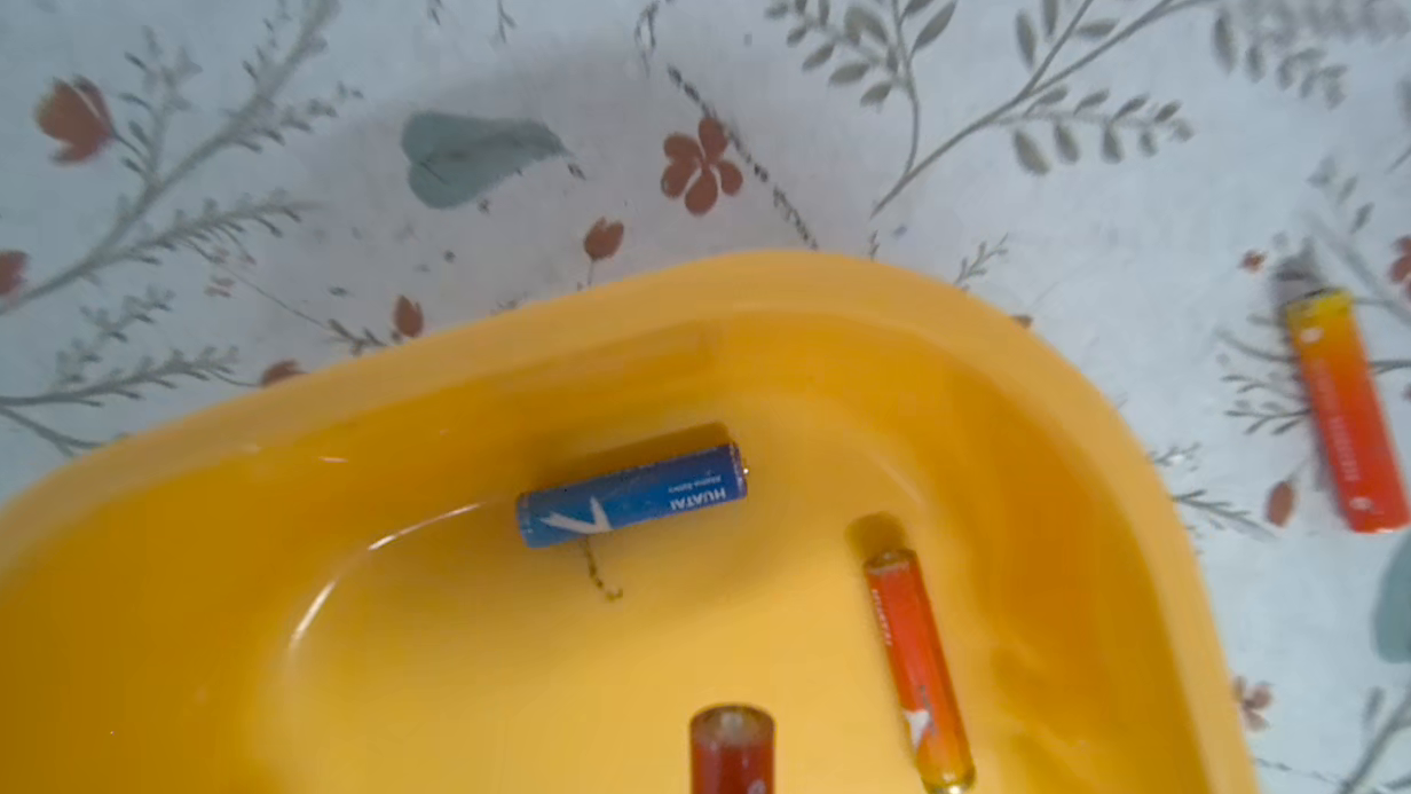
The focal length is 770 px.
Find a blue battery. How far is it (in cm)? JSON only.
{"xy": [687, 481], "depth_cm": 14.1}
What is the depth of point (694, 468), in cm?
14.1
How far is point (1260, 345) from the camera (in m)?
0.14
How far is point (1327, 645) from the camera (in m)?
0.15
